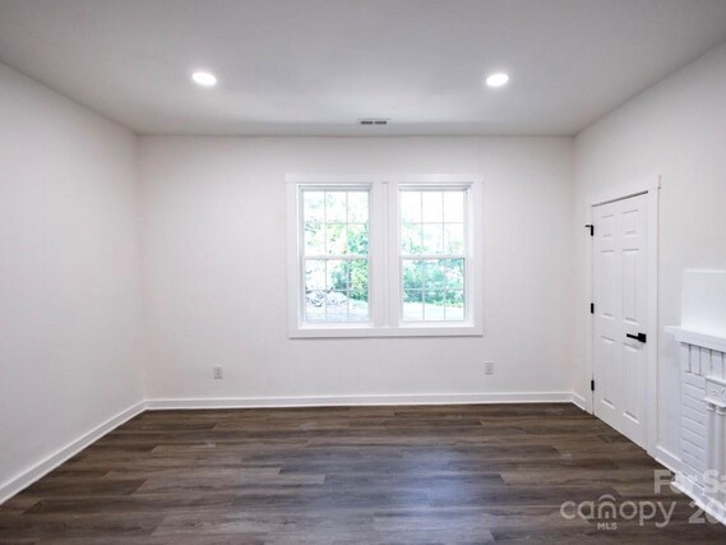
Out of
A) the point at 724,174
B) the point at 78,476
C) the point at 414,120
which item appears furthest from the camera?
the point at 414,120

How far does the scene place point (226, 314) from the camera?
352 cm

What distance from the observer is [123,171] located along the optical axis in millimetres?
3331

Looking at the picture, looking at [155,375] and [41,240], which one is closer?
[41,240]

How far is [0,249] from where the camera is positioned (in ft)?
7.35

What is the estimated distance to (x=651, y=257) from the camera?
2.41 m

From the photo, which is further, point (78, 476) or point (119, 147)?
point (119, 147)

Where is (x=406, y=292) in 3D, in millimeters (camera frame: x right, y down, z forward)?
(458, 210, 3614)

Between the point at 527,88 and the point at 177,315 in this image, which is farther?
the point at 177,315

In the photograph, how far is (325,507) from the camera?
2.05m

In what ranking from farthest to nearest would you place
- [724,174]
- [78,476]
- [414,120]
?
[414,120], [78,476], [724,174]

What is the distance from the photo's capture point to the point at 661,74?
2274 millimetres

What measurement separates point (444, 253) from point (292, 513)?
100 inches

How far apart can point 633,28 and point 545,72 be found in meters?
0.51

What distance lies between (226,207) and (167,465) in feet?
7.27

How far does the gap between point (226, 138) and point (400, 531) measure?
137 inches

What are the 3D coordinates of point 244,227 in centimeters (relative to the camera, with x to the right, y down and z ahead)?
(-115, -44, 350)

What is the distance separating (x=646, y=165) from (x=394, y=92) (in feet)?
6.28

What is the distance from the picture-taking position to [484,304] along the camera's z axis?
11.4 ft

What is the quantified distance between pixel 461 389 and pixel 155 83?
143 inches

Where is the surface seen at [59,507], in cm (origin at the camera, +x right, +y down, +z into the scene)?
(-179, 139, 216)

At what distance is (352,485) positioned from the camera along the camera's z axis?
223cm

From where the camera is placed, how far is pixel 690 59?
2.09 meters
